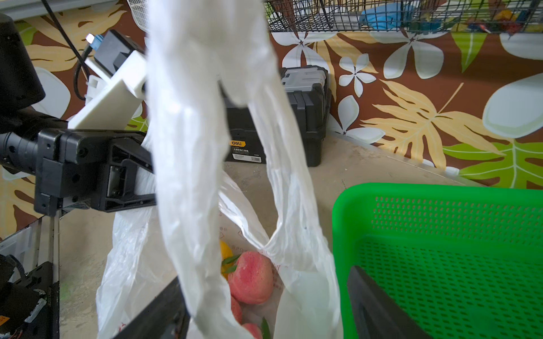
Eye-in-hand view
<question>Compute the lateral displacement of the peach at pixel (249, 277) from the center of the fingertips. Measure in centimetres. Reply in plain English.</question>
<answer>Probably 3.2 centimeters left.</answer>
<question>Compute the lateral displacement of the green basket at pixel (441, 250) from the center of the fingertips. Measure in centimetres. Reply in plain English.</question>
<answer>Probably 27.6 centimeters right.</answer>
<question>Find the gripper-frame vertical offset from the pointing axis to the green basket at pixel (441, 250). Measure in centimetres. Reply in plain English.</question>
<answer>You'd move 16.1 centimeters down.</answer>
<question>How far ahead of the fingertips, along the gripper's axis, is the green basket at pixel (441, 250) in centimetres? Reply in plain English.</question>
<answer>16.2 centimeters.</answer>
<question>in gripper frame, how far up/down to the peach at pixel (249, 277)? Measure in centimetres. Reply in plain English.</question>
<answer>It's 17.0 centimeters down in the gripper's frame.</answer>
